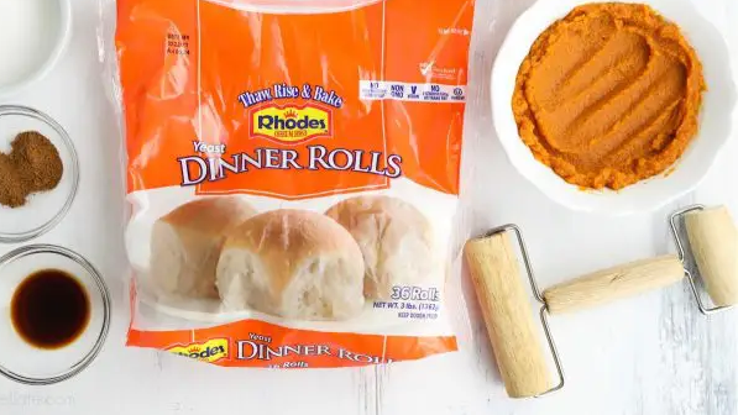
Relative to the camera, the white bowl of pumpkin puree located at (613, 95) sits at a depth of 81.9 cm.
From the lens, the wooden rolling pin located at (508, 315) is about 80.9 cm away.
In camera coordinates, the glass bowl of vanilla extract located at (41, 314) has a depth of 83.2 cm.
The distance from the camera to the spot at pixel (434, 208) is 81.2 cm.
The range from the camera to the spot at pixel (208, 94) is 81.9 cm.
The white bowl of pumpkin puree located at (613, 95) lies at a distance from the spot at pixel (225, 42) of about 26.0 cm.
